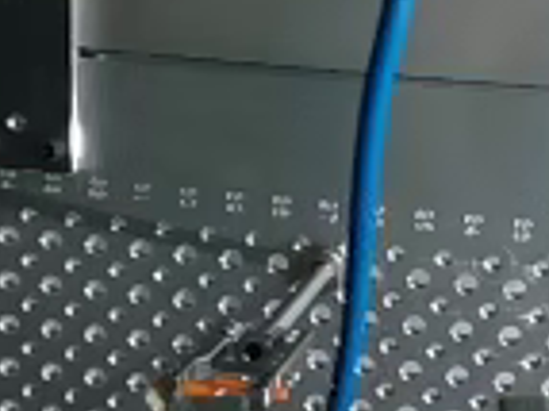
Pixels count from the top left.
Question: How distant is pixel (140, 293) from the orange-tipped clip at (243, 355)? [m] No need to be exact.
Answer: 0.15 meters

Question: How distant is pixel (178, 359) from pixel (120, 209)? [m] No need to be exact.
Answer: 0.07 meters

Question: How distant is pixel (9, 1) from pixel (493, 113)? [m] No need to be exact.
Answer: 0.20 meters

Question: How distant is pixel (36, 359) from pixel (262, 290)? [m] No need to be exact.
Answer: 0.11 meters

Question: Depth of pixel (36, 359) from the viewer? [m] No need to be exact.
Answer: 0.52 meters

Question: what is distance of the orange-tipped clip at (243, 355) to the camera
[m] No need to be exact.
Answer: 0.36 meters

Question: What's the distance to pixel (178, 359) from the camera position? [m] No need to be exact.
Answer: 0.51 meters

Question: What's the distance from my viewpoint to pixel (9, 1)? [m] No need to be exact.
Answer: 0.49 meters

